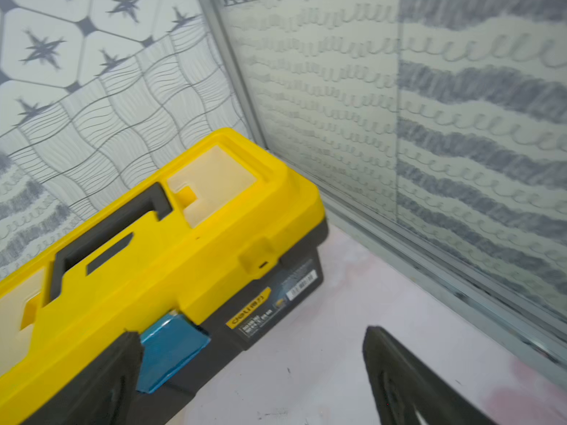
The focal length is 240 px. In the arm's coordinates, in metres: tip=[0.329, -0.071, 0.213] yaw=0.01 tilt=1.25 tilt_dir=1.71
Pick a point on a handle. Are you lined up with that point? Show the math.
Handle: at (152, 200)
Where the gripper would land if lowered vertically: (331, 407)
Gap right in the picture ≈ -0.114 m
Gap up in the picture ≈ 0.136 m
Picture right, in the arm's axes = (cos(yaw), sin(yaw)) = (cos(0.01), sin(0.01)) = (1.000, 0.010)
Picture up, in the arm's axes = (-sin(yaw), cos(yaw)) = (-0.010, 1.000)
Move = gap right × picture right + gap up × picture up = -0.114 × (1.000, 0.010) + 0.136 × (-0.010, 1.000) = (-0.115, 0.135) m
Target = tip + move = (0.329, -0.071) + (-0.115, 0.135) = (0.214, 0.064) m
Length of the move = √((-0.115)² + 0.135²) = 0.177 m
Lined up (within 0.02 m)? 0.177 ≥ 0.02, so no
